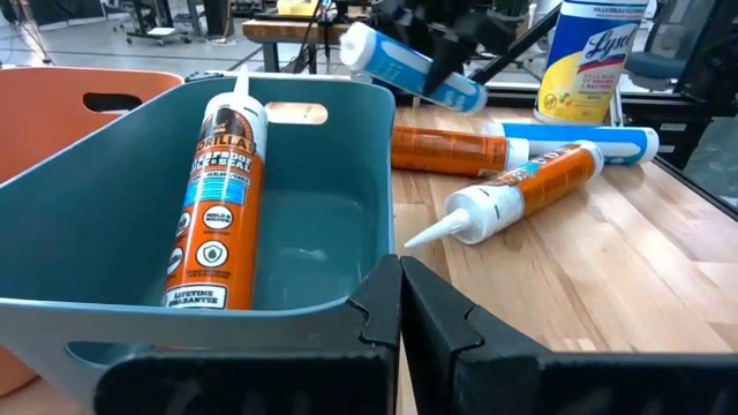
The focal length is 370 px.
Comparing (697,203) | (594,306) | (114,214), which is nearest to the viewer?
(114,214)

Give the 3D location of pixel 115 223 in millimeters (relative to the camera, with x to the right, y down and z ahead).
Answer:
(-168, 8, 243)

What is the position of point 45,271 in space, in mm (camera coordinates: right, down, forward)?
(-168, 32, 190)

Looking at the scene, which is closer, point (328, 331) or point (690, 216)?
point (328, 331)

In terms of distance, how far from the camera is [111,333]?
12.5cm

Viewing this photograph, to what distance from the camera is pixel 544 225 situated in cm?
39.0

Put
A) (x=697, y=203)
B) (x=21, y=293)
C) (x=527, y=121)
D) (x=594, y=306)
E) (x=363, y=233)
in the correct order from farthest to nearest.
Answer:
1. (x=527, y=121)
2. (x=697, y=203)
3. (x=363, y=233)
4. (x=594, y=306)
5. (x=21, y=293)

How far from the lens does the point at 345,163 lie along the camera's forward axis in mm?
387

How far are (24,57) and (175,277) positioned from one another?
4741 millimetres

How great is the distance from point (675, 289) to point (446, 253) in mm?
194

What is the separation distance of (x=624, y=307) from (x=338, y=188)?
11.05 inches

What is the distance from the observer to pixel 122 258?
250 millimetres

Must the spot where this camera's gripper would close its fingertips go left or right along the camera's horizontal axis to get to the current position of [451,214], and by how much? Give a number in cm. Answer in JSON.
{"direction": "right", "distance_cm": 6.4}

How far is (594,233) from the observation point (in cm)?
38.1

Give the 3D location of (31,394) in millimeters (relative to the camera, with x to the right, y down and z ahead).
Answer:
(-203, 110, 221)

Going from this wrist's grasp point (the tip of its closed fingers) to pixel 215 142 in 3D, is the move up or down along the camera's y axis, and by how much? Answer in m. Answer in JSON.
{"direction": "up", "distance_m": 0.067}

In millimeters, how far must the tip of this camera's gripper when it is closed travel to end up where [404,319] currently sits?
21

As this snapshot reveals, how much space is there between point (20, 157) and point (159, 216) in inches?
8.42

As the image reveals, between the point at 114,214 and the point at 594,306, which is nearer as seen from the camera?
the point at 114,214

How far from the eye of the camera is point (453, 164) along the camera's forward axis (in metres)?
0.472

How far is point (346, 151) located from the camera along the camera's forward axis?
0.381 m

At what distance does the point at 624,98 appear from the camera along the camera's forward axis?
734 millimetres

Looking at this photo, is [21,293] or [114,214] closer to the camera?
[21,293]

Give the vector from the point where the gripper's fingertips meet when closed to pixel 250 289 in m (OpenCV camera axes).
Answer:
(-0.083, 0.029, 0.114)

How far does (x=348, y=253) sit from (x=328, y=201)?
3.40 inches

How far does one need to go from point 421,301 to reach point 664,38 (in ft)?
15.231

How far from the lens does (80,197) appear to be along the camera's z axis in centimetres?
21.3
